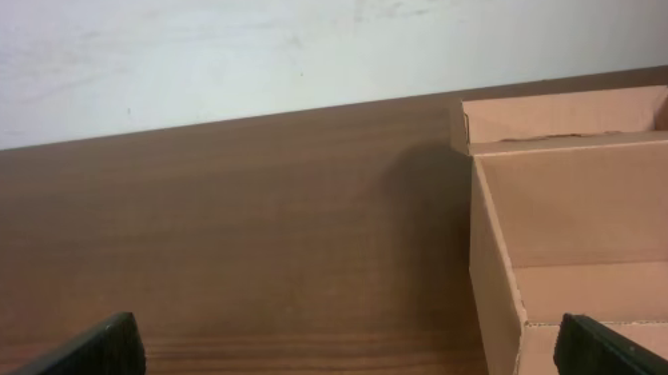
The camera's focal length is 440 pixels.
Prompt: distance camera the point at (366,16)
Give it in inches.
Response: 21.8in

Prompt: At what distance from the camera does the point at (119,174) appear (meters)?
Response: 0.561m

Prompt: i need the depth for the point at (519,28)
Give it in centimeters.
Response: 55.1cm

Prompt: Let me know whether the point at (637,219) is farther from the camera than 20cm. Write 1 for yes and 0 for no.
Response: 1

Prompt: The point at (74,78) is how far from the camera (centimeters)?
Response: 62.8cm

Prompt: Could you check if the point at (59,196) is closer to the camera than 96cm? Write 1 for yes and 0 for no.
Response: 1

